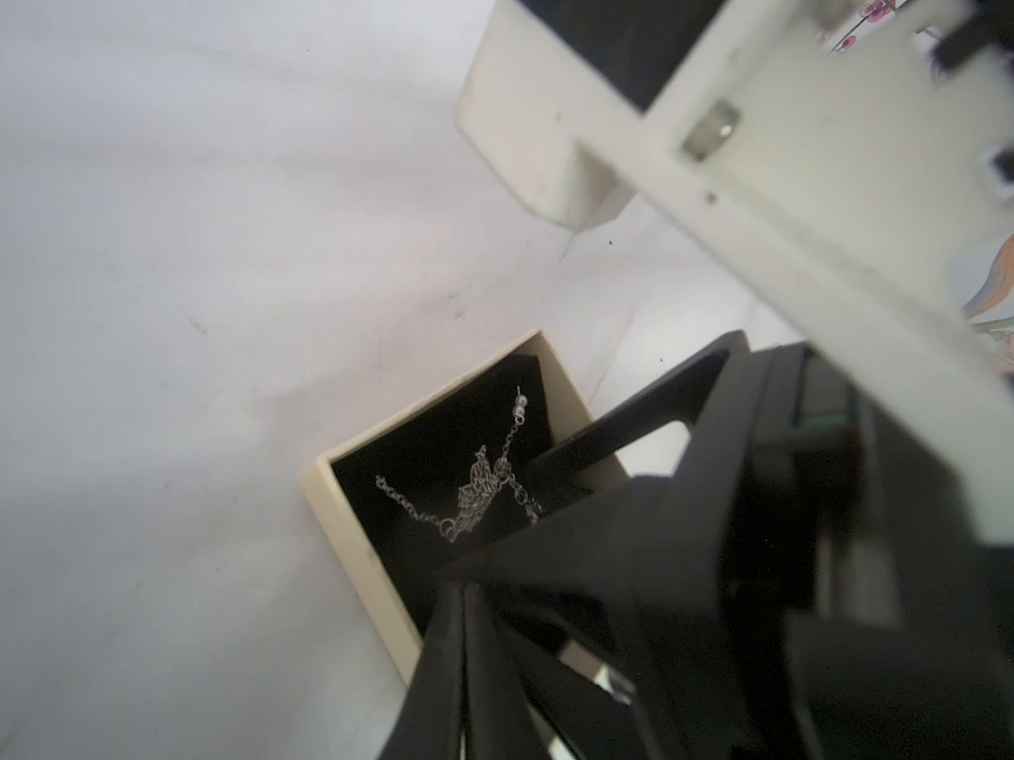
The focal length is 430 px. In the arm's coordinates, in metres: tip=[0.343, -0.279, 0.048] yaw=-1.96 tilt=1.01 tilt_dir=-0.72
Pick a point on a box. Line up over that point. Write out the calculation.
Box: at (390, 626)
Going straight down, the gripper lands at: (467, 611)
Offset right in the image ≈ -0.009 m
Offset up in the image ≈ -0.004 m
Image right, in the arm's axes = (cos(yaw), sin(yaw)) = (cos(-1.96), sin(-1.96)) = (-0.379, -0.925)
Image up, in the arm's axes = (-sin(yaw), cos(yaw)) = (0.925, -0.379)
Move = offset right × image right + offset up × image up = -0.009 × (-0.379, -0.925) + (-0.004) × (0.925, -0.379) = (0.000, 0.010) m
New position = tip + move = (0.343, -0.279) + (0.000, 0.010) = (0.343, -0.269) m
Distance to move = √(0.000² + 0.010²) = 0.010 m
Already lined up (within 0.02 m)? 0.010 < 0.02, so yes
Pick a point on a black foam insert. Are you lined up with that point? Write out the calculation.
Black foam insert: at (423, 460)
Going straight down, the gripper lands at: (467, 611)
Offset right in the image ≈ -0.007 m
Offset up in the image ≈ 0.035 m
Image right, in the arm's axes = (cos(yaw), sin(yaw)) = (cos(-1.96), sin(-1.96)) = (-0.379, -0.925)
Image up, in the arm's axes = (-sin(yaw), cos(yaw)) = (0.925, -0.379)
Move = offset right × image right + offset up × image up = -0.007 × (-0.379, -0.925) + 0.035 × (0.925, -0.379) = (0.035, -0.007) m
New position = tip + move = (0.343, -0.279) + (0.035, -0.007) = (0.378, -0.286) m
Distance to move = √(0.035² + (-0.007)²) = 0.036 m
Lined up (within 0.02 m)? 0.036 ≥ 0.02, so no
